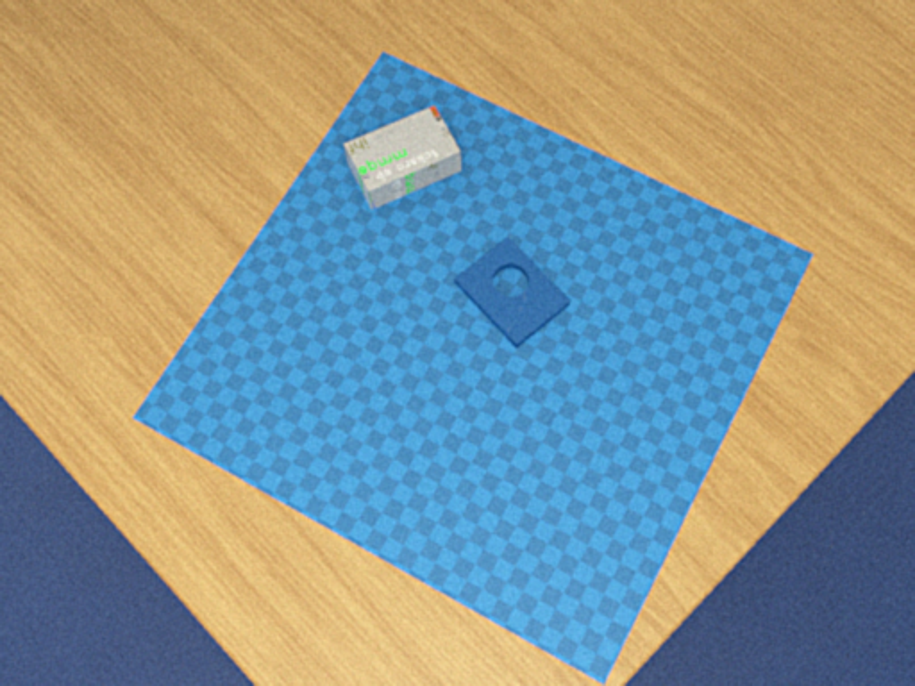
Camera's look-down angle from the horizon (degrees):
70
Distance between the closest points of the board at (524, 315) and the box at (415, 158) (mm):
68
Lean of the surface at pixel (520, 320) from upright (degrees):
90
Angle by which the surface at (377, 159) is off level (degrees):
0
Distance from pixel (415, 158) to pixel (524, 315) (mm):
142
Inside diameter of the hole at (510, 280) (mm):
26
